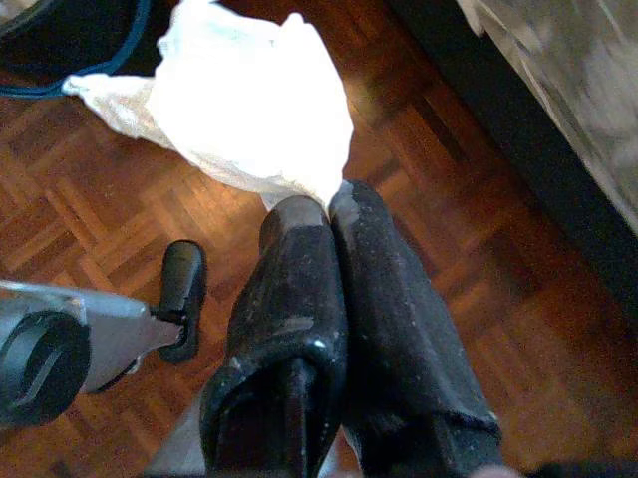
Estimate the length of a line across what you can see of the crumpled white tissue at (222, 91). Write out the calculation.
Actual span ~ 4.1 cm
Edge pixels: (188, 162), (257, 19)
Span in pixels = sqrt((257 - 188)**2 + (162 - 19)**2) = 159 px
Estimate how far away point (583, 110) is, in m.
0.413
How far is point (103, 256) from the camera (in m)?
0.681
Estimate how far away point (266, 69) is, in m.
0.097
